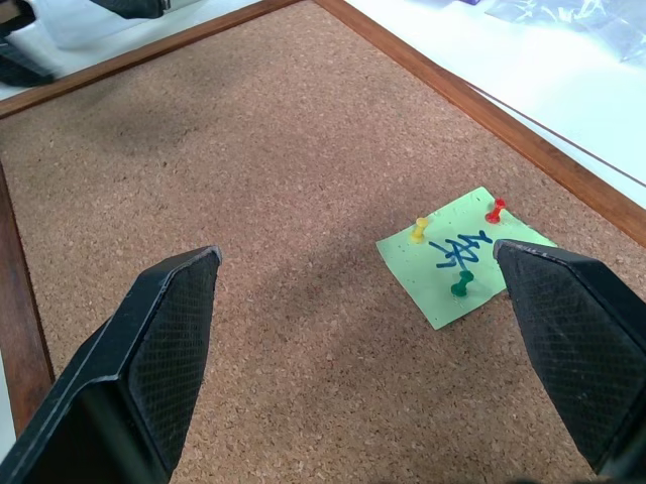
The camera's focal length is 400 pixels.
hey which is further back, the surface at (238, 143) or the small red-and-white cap This photo doesn't show any small red-and-white cap.
Locate the small square light-green note and estimate the distance from the camera (cm). (459, 256), 19 centimetres
I want to know how far the surface at (151, 363) is from the camera. Use cm. Roughly is fine. ~6 centimetres
Need depth of the surface at (19, 186) from the camera. Use cm. Roughly is fine. ~24 centimetres
